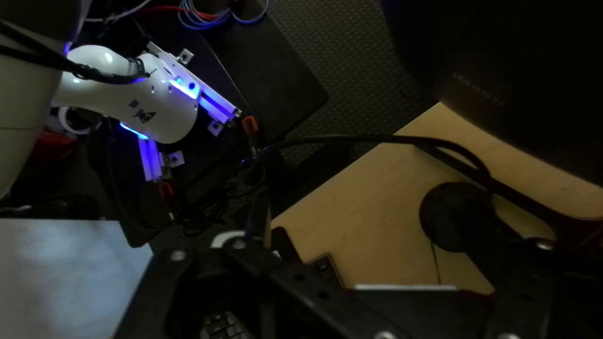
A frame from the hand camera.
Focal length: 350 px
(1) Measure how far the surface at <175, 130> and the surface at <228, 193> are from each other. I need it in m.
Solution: Going straight from the surface at <175, 130> to the surface at <228, 193> covers 0.32 metres.
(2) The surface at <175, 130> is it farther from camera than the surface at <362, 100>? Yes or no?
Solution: No.
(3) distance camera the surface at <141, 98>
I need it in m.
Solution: The surface at <141, 98> has a depth from the camera of 0.63 metres.
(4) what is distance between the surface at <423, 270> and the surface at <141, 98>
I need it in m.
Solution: The direct distance between the surface at <423, 270> and the surface at <141, 98> works out to 0.59 metres.
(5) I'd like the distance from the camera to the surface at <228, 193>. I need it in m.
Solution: The image puts the surface at <228, 193> at a depth of 1.02 metres.
